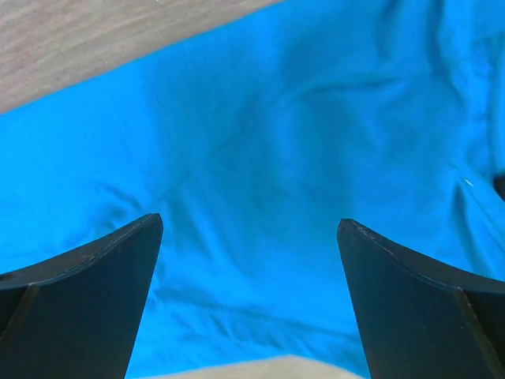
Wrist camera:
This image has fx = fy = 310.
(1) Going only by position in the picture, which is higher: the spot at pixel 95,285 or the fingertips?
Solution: The fingertips are higher in the picture.
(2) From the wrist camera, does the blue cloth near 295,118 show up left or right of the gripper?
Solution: Right, no doubt.
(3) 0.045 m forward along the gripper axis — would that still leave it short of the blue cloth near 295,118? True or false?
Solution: True.
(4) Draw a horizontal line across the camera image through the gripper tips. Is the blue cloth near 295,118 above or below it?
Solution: In the camera image, the blue cloth near 295,118 is above the gripper tips.
